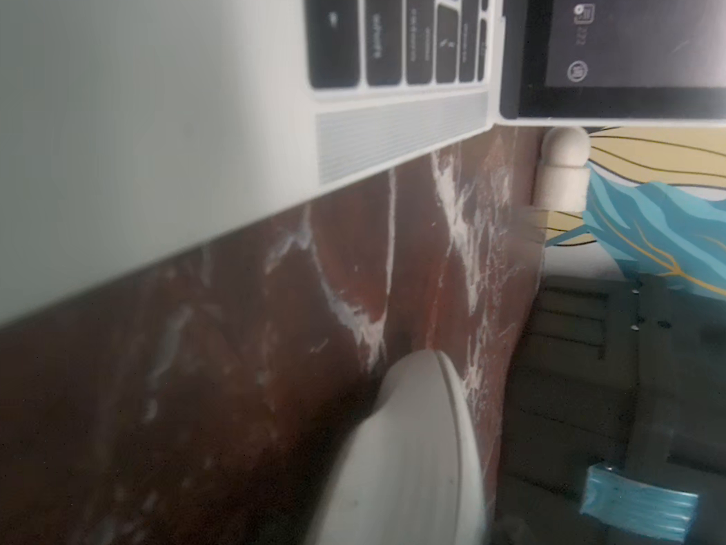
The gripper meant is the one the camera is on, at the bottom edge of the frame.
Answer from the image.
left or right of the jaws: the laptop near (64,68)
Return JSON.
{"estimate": "left"}
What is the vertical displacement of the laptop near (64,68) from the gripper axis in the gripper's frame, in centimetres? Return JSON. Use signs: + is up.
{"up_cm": 8.5}
